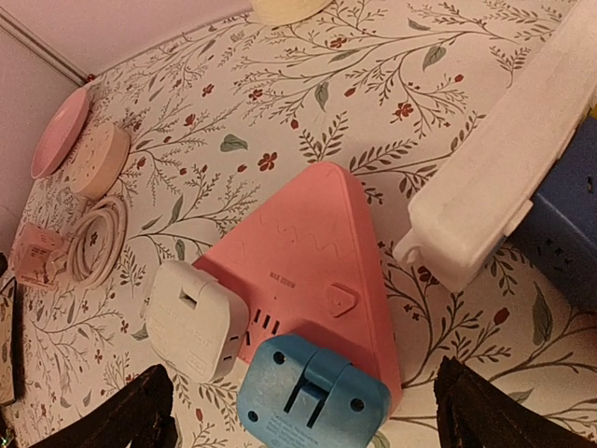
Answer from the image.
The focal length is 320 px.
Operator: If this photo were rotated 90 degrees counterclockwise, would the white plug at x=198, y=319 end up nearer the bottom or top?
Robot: Bottom
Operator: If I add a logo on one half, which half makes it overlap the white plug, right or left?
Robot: Left
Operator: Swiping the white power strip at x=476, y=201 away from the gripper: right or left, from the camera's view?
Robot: Right
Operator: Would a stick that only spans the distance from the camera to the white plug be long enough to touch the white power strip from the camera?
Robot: Yes
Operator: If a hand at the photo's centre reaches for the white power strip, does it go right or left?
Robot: Right
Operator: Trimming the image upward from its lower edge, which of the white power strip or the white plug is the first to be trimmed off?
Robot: The white plug
